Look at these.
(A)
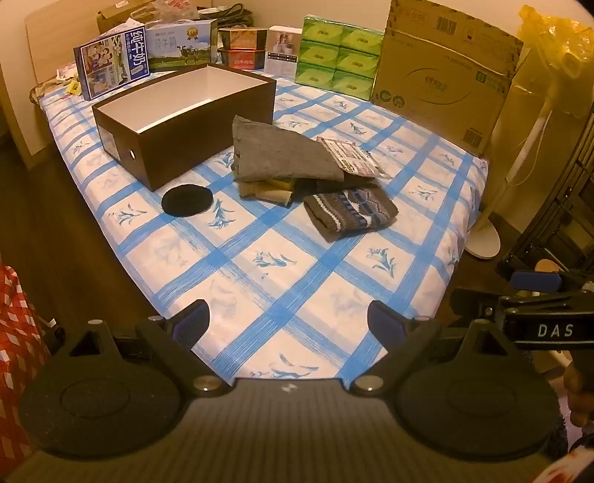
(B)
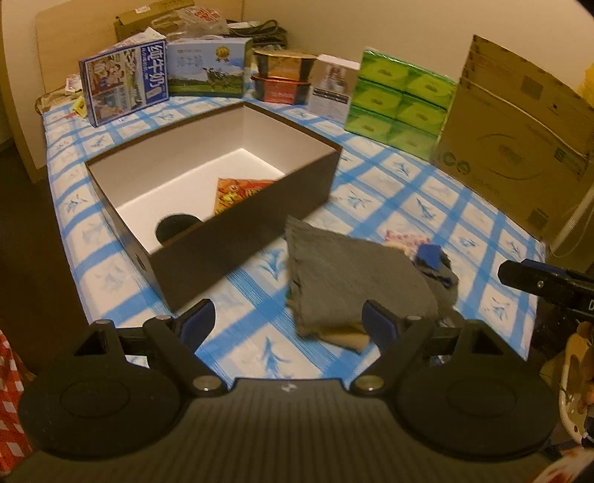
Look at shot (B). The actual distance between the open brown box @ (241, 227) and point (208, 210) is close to 150 mm.
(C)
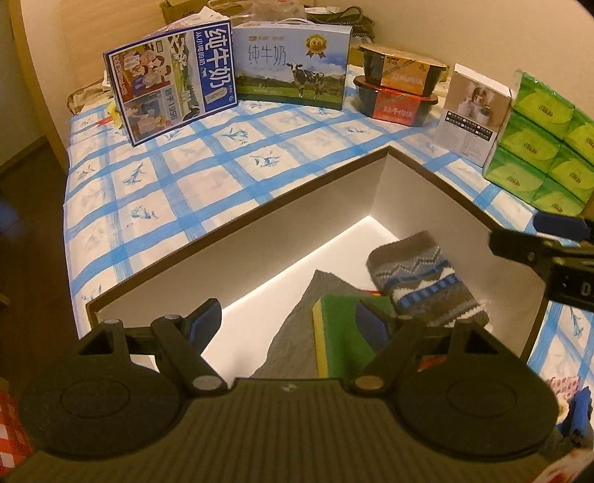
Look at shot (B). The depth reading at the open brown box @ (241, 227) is 342 mm.
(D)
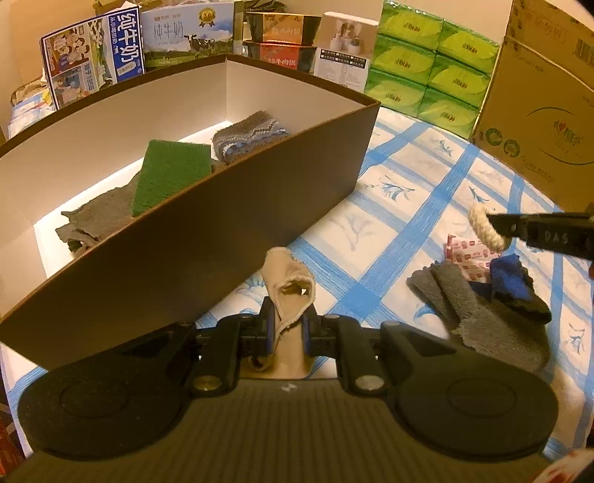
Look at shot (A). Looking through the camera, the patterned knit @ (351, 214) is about 435 mm away.
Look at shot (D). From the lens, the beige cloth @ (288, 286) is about 142 mm away.
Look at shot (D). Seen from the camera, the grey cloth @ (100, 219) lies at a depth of 208 mm.
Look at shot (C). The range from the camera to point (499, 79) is 712 mm.
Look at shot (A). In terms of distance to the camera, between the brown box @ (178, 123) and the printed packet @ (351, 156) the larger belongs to the printed packet.
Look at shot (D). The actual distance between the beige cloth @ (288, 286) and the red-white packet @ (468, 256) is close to 242 mm.
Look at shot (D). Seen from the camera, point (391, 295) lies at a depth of 237 mm.
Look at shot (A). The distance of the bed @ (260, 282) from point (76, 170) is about 524 mm.
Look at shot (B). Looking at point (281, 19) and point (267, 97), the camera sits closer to point (267, 97).
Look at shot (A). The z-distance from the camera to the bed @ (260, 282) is 365 mm.
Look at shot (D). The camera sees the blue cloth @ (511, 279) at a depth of 204 mm.
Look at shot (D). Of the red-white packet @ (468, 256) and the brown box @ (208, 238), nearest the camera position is the brown box.
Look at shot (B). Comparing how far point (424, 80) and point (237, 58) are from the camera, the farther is point (237, 58).
